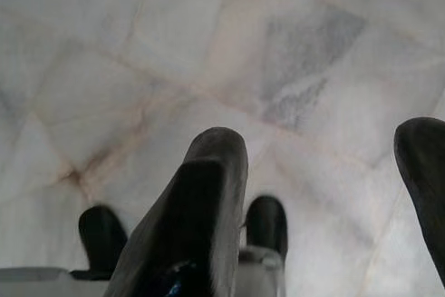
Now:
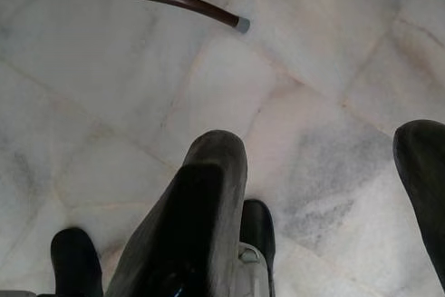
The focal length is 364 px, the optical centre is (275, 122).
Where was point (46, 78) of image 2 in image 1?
[6, 4]
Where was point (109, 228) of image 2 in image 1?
[92, 138]
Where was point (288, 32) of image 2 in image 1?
out of view
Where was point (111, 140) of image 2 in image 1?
[81, 55]
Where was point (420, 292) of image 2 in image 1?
hidden
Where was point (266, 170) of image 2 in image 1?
[238, 61]
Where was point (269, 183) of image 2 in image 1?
[242, 73]
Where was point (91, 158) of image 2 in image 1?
[64, 75]
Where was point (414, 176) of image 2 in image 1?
on the gripper
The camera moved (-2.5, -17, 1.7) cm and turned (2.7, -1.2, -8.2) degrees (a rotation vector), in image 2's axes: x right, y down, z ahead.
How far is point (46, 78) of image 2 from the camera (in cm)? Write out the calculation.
Match in image 1: (6, 4)
Lens distortion: small
Without the rotation = (6, 4) rotated by (-2.7, 1.2, 8.2) degrees = (39, -11)
Shift in y = -11 − 78 = -89 px
Pixels from centre = -11 − 122 = -133 px
Depth = (focal length × move down − pixels from centre × move ahead) ÷ shift = (364 × (-17) − (-133) × 1.7) ÷ (-89) = (-6188 − (-226.1)) ÷ (-89) = -5961.9 ÷ (-89) = 67.0 cm
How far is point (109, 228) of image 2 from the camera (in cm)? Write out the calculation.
Match in image 1: (92, 138)
Lens distortion: small
Without the rotation = (92, 138) rotated by (-2.7, 1.2, 8.2) degrees = (100, 129)
Shift in y = 129 − 228 = -99 px
Pixels from centre = 129 − 122 = 7 px
Depth = (focal length × move down − pixels from centre × move ahead) ÷ shift = (364 × (-17) − 7 × 1.7) ÷ (-99) = (-6188 − 11.9) ÷ (-99) = -6199.9 ÷ (-99) = 62.6 cm
